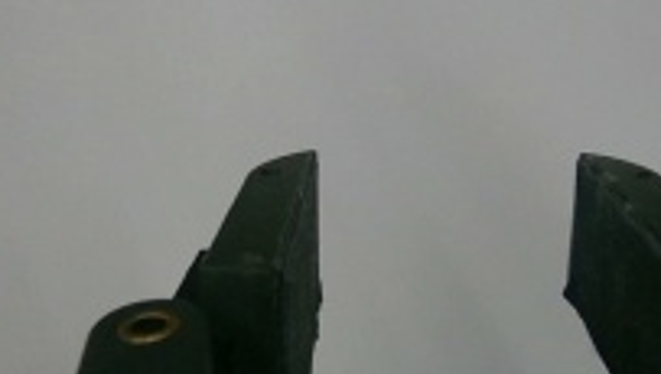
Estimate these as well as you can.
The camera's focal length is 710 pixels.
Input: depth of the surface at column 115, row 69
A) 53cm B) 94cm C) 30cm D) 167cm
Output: C) 30cm
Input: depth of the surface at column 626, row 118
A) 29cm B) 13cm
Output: A) 29cm
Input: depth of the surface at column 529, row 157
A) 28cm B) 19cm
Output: A) 28cm
